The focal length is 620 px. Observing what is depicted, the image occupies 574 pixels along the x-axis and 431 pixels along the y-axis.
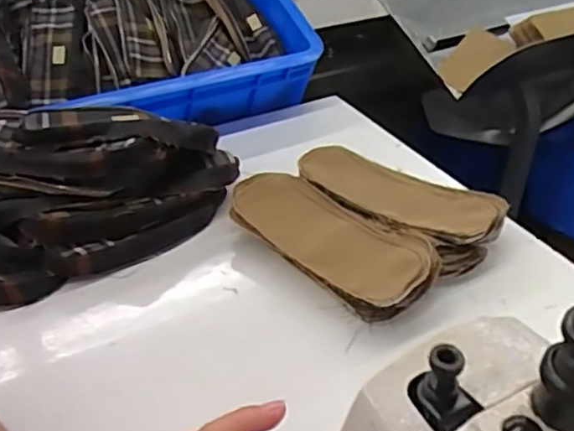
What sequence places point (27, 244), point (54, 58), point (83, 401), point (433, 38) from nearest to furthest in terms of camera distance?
point (83, 401)
point (27, 244)
point (54, 58)
point (433, 38)

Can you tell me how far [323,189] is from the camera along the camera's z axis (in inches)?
23.15

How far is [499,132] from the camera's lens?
136.1 cm

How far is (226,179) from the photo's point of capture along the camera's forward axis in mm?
609

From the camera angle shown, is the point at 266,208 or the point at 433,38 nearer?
the point at 266,208

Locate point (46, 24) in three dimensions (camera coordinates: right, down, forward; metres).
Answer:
(-0.300, -0.238, 0.760)

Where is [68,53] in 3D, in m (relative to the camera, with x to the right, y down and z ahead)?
(-0.271, -0.201, 0.756)

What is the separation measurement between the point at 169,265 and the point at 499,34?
0.87 metres

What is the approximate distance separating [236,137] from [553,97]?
3.498 feet

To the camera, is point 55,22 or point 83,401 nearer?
point 83,401

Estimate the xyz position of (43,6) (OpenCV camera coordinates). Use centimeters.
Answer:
(-30.8, -26.5, 77.1)

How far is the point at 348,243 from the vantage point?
53.9 centimetres

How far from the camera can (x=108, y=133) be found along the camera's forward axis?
1.796 ft

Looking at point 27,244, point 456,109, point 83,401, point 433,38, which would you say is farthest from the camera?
point 456,109

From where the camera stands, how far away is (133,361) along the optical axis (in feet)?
1.59

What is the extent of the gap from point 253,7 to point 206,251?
15.77 inches

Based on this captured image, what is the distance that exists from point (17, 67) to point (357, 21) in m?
0.61

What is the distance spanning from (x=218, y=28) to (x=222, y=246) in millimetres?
351

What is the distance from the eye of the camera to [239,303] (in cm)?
52.6

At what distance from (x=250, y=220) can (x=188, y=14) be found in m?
0.41

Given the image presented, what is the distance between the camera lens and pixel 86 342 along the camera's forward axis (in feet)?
1.61

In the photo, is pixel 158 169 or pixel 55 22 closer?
pixel 158 169

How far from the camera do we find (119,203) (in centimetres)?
55.4
